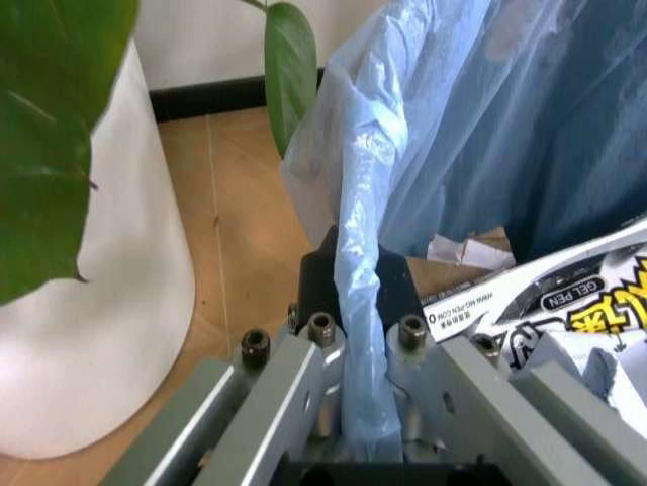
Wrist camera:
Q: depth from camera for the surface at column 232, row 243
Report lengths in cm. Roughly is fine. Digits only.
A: 62
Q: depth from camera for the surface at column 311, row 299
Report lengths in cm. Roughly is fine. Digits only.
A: 11
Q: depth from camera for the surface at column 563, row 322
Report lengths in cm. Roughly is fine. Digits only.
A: 15
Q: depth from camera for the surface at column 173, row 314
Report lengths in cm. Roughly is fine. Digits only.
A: 47
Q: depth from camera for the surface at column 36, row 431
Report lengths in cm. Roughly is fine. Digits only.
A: 37
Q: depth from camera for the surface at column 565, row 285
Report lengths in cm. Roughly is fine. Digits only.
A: 15
